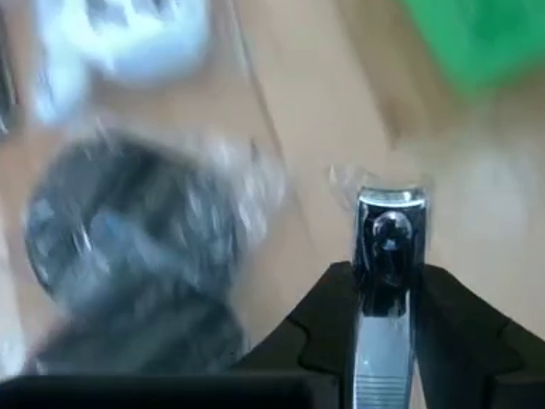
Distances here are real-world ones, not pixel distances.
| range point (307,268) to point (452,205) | 6.2 cm |
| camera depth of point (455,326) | 7.0 cm |
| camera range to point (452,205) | 16.9 cm |
